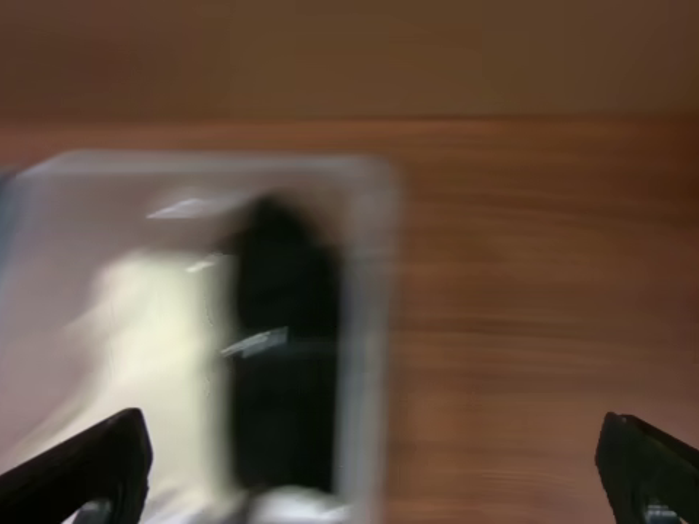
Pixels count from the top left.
[request] Distance of the spot at pixel (251, 300) from the lens, in centimetres? Leave out the unit.
[reply] 35.2
[request] camera to the spot at pixel (666, 137) distance pls
(Unit: centimetres) Leave out the unit.
[reply] 46.0
[request] How far off is the spot at pixel (412, 427) from whoever took this picture, in centimetres? Leave out the unit.
[reply] 39.3
[request] The spot at pixel (373, 328) is how far from the camera, in centimetres? Leave out the unit.
[reply] 42.8
[request] Quick check: how far is the spot at pixel (666, 137) from the spot at pixel (220, 431), in centimetres? Leave out the unit.
[reply] 50.1
[request] checking depth order, the spot at pixel (220, 431) or the spot at pixel (494, 139) nearer the camera?
[reply] spot at pixel (220, 431)
[request] How far away does the spot at pixel (497, 253) sit from the point where this was shot, in centimetres? Leave out the unit.
[reply] 43.9
